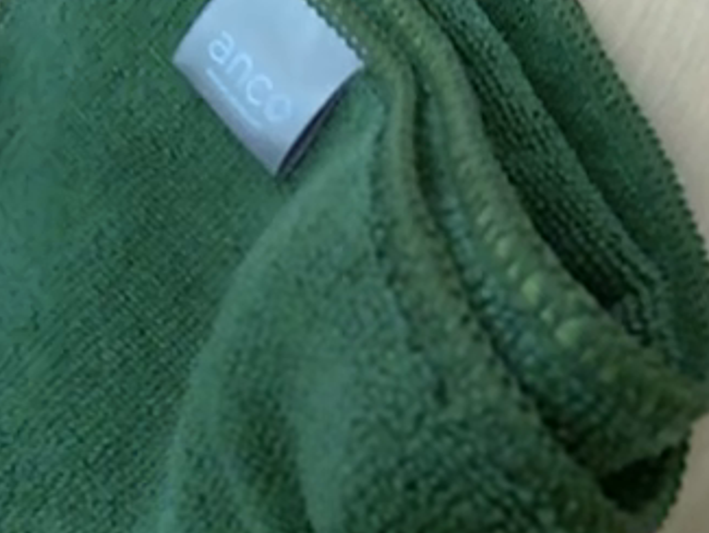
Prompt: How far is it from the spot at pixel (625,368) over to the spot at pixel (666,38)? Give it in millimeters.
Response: It's about 89 mm.

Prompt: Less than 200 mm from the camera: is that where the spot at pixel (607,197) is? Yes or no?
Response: Yes.

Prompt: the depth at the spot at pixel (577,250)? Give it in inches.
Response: The spot at pixel (577,250) sits about 5.3 in away.

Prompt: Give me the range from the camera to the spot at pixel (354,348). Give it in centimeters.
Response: Somewhere near 11.2 cm.

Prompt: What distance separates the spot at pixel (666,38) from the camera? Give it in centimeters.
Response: It's 15.9 cm away.

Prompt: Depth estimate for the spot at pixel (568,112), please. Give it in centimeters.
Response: Its depth is about 15.0 cm.

